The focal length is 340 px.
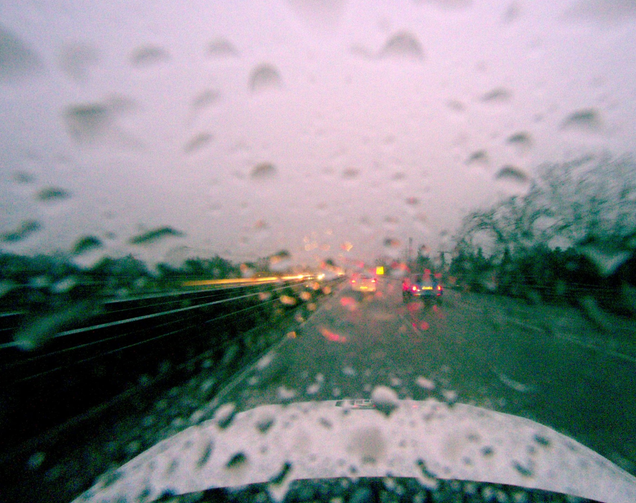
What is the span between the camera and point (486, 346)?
636cm

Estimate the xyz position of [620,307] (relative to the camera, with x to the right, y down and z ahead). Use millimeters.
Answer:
(12335, 2247, 12279)

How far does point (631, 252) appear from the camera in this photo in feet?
55.7

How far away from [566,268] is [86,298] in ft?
101

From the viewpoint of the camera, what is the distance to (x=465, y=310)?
46.8ft

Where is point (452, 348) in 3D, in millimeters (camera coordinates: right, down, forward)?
(2695, 1910, 6353)

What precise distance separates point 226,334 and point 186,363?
6.63 ft

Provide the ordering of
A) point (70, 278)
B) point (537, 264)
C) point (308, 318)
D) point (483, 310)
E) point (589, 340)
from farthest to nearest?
1. point (70, 278)
2. point (537, 264)
3. point (483, 310)
4. point (308, 318)
5. point (589, 340)

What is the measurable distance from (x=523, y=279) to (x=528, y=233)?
653cm

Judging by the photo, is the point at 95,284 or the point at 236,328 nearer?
the point at 236,328

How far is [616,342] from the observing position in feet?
21.0

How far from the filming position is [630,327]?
792 centimetres

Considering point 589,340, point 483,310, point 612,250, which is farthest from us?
point 612,250

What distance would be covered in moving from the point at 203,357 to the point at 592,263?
34.5 metres

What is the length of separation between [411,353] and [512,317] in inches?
240

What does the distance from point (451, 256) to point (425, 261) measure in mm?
1193

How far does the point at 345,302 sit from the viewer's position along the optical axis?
2184 cm

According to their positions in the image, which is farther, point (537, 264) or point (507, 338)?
point (537, 264)

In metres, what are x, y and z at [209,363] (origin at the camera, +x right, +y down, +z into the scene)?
(-1.84, 1.94, 6.07)

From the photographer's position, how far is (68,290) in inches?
807

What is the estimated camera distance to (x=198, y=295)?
907cm

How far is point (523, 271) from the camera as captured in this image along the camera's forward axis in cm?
2413

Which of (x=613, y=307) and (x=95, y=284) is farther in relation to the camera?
(x=95, y=284)
